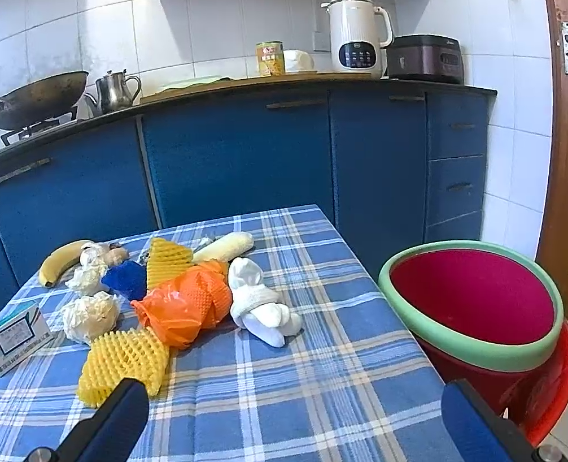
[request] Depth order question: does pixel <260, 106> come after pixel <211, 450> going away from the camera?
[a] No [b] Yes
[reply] b
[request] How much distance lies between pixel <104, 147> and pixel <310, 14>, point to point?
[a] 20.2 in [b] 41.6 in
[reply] b
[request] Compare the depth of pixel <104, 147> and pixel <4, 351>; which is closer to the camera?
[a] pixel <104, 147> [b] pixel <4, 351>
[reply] b
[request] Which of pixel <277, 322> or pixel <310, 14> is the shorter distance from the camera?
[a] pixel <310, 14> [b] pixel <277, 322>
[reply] b
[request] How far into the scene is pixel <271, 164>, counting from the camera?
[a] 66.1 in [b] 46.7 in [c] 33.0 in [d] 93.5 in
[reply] c
